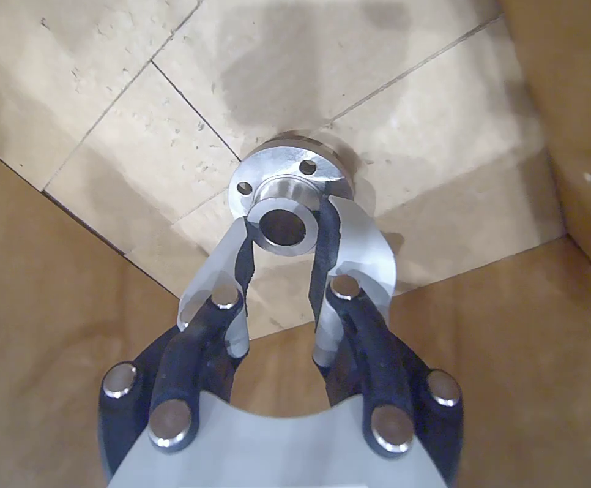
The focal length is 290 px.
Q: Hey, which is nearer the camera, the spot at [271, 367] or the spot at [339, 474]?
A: The spot at [339, 474].
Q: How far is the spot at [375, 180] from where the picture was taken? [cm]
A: 13 centimetres.
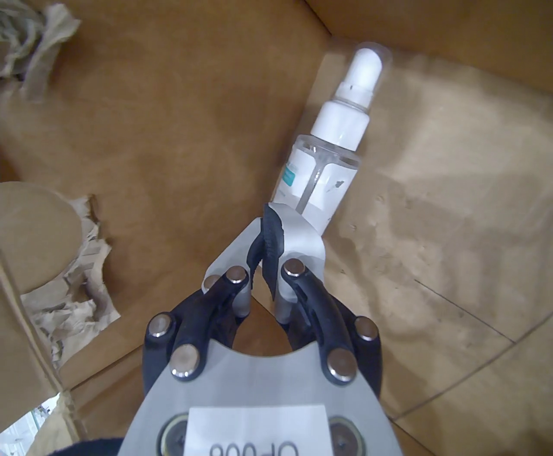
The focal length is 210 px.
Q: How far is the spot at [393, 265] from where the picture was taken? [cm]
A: 13 centimetres.
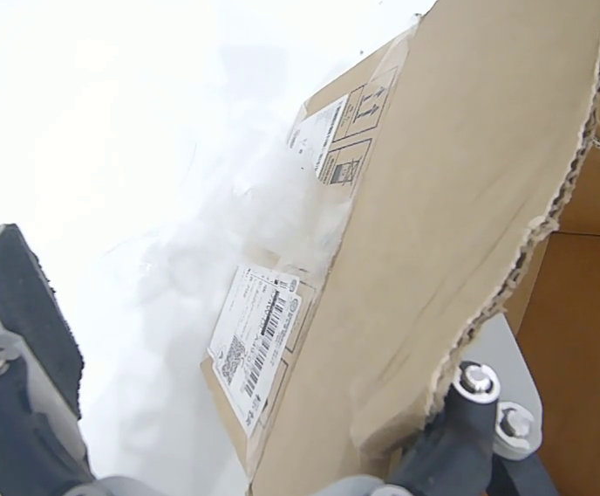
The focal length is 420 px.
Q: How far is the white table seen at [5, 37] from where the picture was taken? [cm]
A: 26 centimetres.
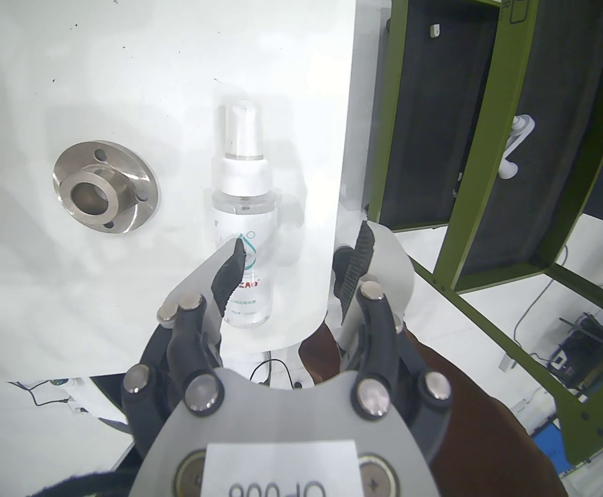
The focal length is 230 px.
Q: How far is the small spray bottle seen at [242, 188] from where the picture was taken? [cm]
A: 14 centimetres.
